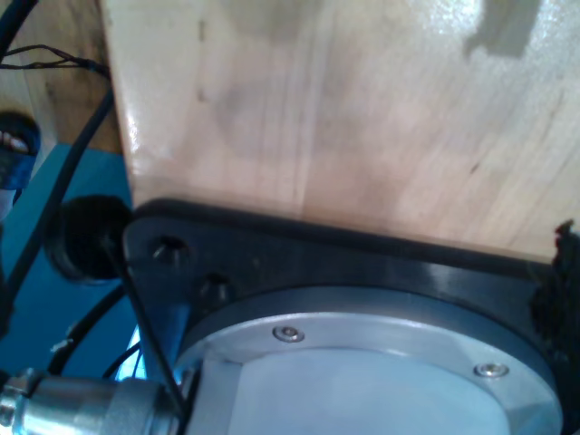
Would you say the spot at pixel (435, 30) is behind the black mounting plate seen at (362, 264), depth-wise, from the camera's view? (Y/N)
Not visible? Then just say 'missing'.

N.

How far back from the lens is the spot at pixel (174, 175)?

12.8 cm.

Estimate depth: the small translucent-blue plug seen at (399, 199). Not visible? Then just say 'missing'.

missing

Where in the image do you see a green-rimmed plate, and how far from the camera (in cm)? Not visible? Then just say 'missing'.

missing

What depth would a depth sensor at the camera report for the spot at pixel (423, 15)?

9.3 cm.

